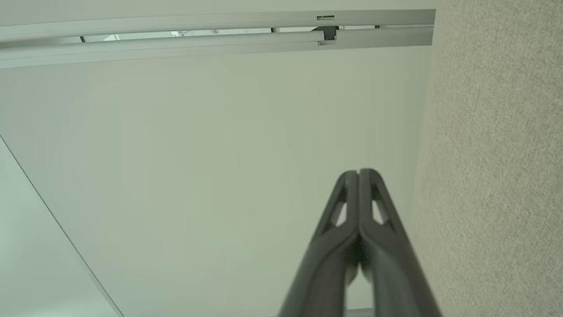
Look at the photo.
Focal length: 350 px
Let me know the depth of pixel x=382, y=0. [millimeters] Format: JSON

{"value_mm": 605}

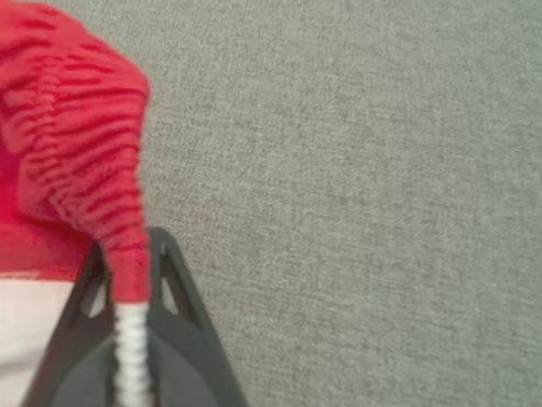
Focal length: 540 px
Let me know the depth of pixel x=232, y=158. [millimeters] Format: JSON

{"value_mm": 161}

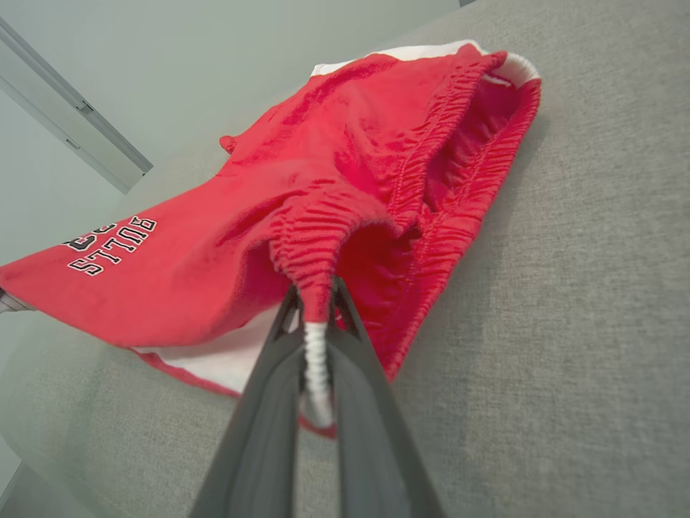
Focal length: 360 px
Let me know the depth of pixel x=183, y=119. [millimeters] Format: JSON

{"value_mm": 815}

